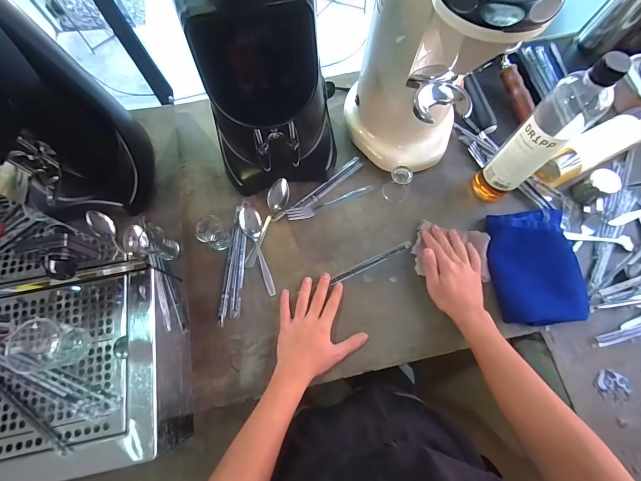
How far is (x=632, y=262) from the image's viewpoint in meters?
0.536

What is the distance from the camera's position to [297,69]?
1.111 ft

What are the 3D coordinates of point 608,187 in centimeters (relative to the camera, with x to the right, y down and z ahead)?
(49.3, -9.1, 53.4)

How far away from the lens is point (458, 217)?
573 millimetres

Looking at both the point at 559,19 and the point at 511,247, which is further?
the point at 559,19

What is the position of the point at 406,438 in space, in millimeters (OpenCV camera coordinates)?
(98, 224, 354)

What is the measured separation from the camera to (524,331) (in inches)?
19.82

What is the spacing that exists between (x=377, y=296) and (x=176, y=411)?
33.4 cm

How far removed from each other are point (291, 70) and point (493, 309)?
47.0 cm

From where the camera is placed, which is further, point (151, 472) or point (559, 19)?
point (151, 472)

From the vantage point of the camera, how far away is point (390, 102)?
49.6 centimetres

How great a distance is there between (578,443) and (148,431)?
45.5cm

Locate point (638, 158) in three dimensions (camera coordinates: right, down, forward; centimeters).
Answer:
(60.7, -15.6, 59.5)

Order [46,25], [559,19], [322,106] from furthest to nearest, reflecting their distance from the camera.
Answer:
[46,25]
[559,19]
[322,106]

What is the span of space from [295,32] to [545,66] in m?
0.610

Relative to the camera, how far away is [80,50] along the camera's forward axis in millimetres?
1098

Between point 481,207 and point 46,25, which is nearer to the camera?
point 481,207

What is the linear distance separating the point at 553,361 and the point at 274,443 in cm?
44.6

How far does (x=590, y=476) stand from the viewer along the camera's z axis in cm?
30.8

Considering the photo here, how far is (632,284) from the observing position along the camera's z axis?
52.3cm

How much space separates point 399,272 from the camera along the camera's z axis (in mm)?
539

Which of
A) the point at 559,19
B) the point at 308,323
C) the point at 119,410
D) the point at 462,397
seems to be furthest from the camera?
the point at 559,19

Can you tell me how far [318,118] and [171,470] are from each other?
1332mm
